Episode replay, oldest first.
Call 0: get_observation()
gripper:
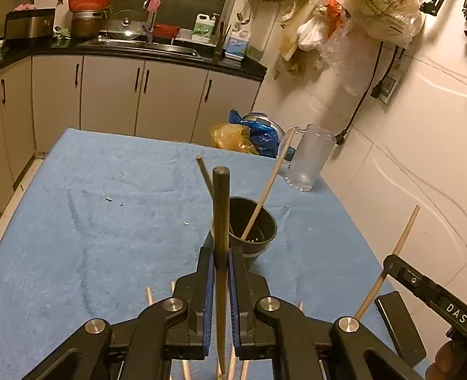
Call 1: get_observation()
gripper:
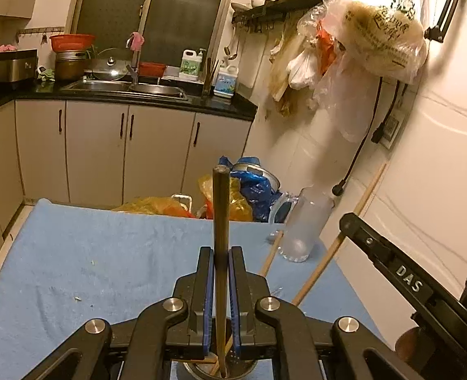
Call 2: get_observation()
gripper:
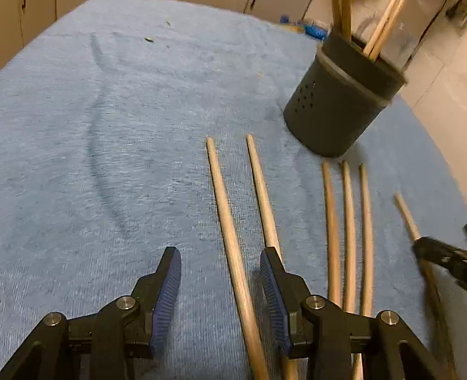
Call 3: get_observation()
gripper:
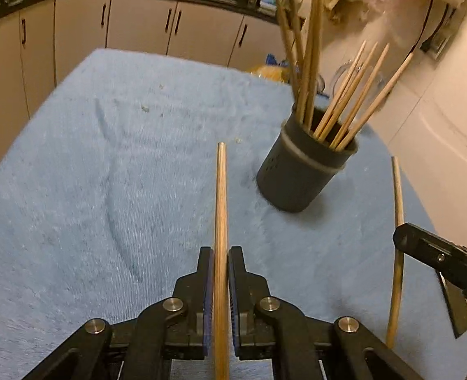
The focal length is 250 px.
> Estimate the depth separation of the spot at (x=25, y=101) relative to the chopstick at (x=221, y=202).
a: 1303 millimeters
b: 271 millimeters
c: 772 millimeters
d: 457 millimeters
c
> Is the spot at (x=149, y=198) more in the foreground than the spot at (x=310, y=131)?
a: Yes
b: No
a
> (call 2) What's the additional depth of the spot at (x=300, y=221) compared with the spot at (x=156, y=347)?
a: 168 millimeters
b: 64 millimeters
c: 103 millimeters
c
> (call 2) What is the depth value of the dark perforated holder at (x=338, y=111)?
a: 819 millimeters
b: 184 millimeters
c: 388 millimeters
b
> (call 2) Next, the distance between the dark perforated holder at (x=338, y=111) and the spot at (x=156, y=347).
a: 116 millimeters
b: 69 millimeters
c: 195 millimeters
c
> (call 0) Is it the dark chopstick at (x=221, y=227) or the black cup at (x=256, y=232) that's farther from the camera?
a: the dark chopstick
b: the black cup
b
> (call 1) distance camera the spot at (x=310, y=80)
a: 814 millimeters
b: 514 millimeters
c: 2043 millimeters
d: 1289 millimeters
a
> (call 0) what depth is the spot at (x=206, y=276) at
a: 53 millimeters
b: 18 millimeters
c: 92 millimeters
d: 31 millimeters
c
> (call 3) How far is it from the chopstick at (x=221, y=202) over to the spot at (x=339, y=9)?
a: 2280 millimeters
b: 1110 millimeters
b
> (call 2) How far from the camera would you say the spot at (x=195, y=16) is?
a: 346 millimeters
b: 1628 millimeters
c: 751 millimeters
a
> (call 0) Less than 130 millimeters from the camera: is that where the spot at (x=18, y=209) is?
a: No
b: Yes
a
